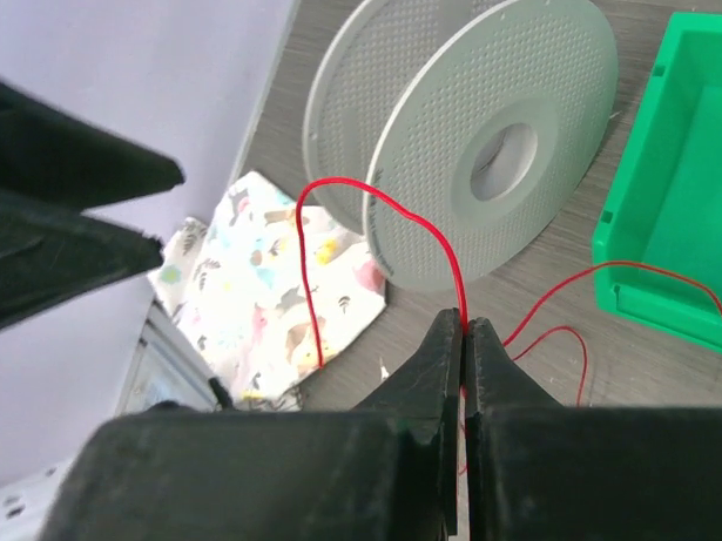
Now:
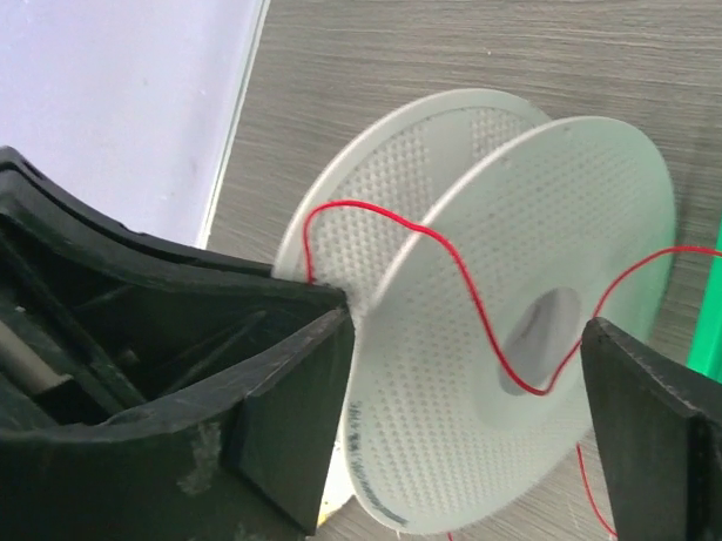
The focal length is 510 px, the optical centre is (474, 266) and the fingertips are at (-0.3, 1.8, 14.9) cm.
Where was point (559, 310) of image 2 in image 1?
[521, 143]
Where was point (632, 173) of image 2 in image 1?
[588, 41]
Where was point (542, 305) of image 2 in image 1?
[508, 137]
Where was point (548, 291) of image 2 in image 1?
[512, 125]
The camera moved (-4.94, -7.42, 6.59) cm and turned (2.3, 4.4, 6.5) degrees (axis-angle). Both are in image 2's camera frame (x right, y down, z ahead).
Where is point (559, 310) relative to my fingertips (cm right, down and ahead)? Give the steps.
Same point in image 1: (521, 143)
Lens distortion: small
Corrected for the turn = (521, 143) rotated by (-2.3, -4.4, -6.5) degrees = (469, 163)
Shift in y = 163 - 310 = -147 px
Pixels from centre = 163 - 266 = -103 px
Depth = (focal length × move down - pixels from centre × move ahead) / shift = (510 × (-7.42) - (-103) × 6.59) / (-147) = (-3784.2 - (-678.77)) / (-147) = -3105.43 / (-147) = 21.1 cm
Right of the camera = (x - centre x) × depth / focal length = (559 - 474) × 21.1 / 510 = 3.5 cm
Down from the camera = (y - centre y) × depth / focal length = (310 - 266) × 21.1 / 510 = 1.8 cm
Offset = (right, down, depth) - fingertips = (3.5, 1.8, 21.1) - (-0.3, 1.8, 14.9) = (3.8, 0.0, 6.2) cm
Is that point where the fingertips would close? no
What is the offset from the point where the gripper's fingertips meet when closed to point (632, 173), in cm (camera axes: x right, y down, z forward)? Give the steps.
Same point in image 1: (588, 41)
Lens distortion: small
Corrected for the turn = (588, 41) rotated by (-2.3, -4.4, -6.5) degrees = (522, 59)
Shift in y = 59 - 173 = -114 px
Pixels from centre = 59 - 266 = -207 px
Depth = (focal length × move down - pixels from centre × move ahead) / shift = (510 × (-7.42) - (-207) × 6.59) / (-114) = (-3784.2 - (-1364.13)) / (-114) = -2420.07 / (-114) = 21.2 cm
Right of the camera = (x - centre x) × depth / focal length = (632 - 474) × 21.2 / 510 = 6.6 cm
Down from the camera = (y - centre y) × depth / focal length = (173 - 266) × 21.2 / 510 = -3.9 cm
Offset = (right, down, depth) - fingertips = (6.6, -3.9, 21.2) - (-0.3, 1.8, 14.9) = (6.9, -5.7, 6.3) cm
Is that point where the fingertips would close? no
